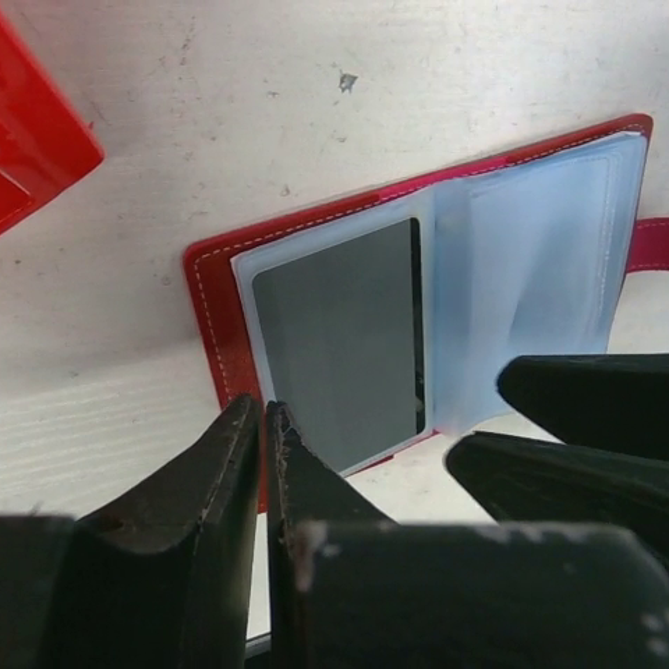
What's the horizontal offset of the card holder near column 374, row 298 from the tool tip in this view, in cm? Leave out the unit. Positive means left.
-3.3

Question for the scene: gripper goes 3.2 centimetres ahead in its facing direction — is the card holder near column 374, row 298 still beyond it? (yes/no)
yes

